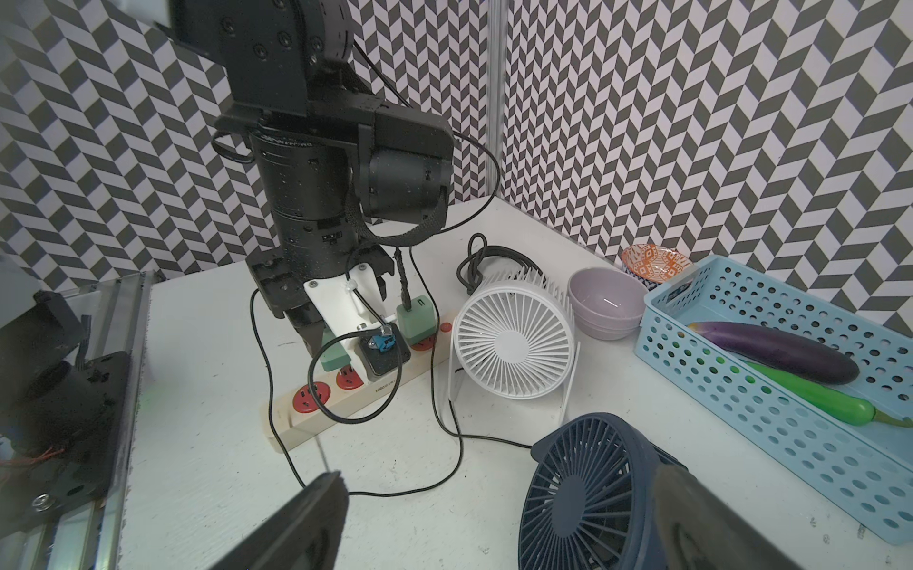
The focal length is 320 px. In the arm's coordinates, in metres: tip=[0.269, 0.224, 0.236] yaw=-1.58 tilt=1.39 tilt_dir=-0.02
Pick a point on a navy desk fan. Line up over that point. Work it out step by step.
Navy desk fan: at (592, 493)
Where the gripper would land: below the image
Offset right in the image ≈ 0.074 m
Offset up in the image ≈ 0.049 m
Image right, in the arm's axes = (cos(yaw), sin(yaw)) = (cos(-1.58), sin(-1.58)) = (-0.009, -1.000)
Image up, in the arm's axes = (-sin(yaw), cos(yaw)) = (1.000, -0.009)
Move = offset right × image right + offset up × image up = 0.074 × (-0.009, -1.000) + 0.049 × (1.000, -0.009) = (0.048, -0.074) m
Target = tip + move = (0.269, 0.224) + (0.048, -0.074) = (0.317, 0.150) m
Length of the move = √(0.048² + (-0.074)²) = 0.088 m
Lined up before the move (within 0.02 m)? 0.088 ≥ 0.02, so no
